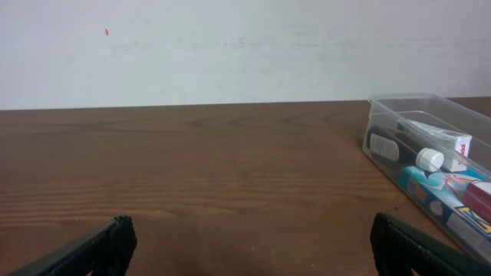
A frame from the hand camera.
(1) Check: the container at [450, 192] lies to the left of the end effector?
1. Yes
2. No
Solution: 2
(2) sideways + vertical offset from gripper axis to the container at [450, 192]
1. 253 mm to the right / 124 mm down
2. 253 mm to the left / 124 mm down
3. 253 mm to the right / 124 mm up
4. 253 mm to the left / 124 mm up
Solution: 1
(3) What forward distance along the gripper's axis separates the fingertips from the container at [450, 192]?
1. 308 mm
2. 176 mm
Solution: 2
